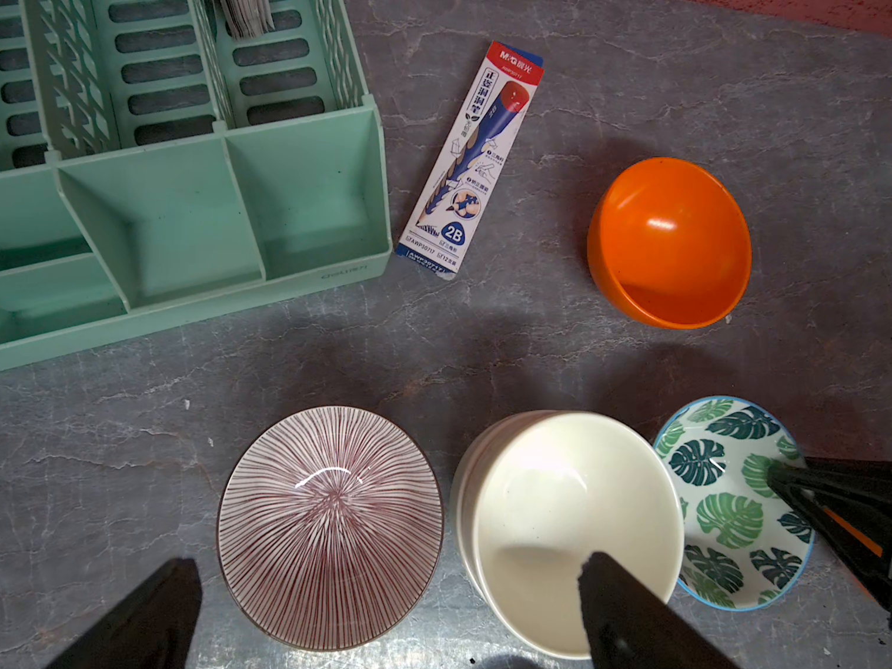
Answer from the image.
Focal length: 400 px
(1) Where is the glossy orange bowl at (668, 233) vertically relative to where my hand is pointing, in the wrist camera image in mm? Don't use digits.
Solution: Up twenty-six millimetres.
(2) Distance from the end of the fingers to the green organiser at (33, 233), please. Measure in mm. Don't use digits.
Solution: Two hundred seventy-four millimetres.
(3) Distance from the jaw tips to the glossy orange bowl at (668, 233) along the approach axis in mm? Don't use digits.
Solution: Two hundred forty-four millimetres.
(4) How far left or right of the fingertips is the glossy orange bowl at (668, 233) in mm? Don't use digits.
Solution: Right two hundred fourteen millimetres.
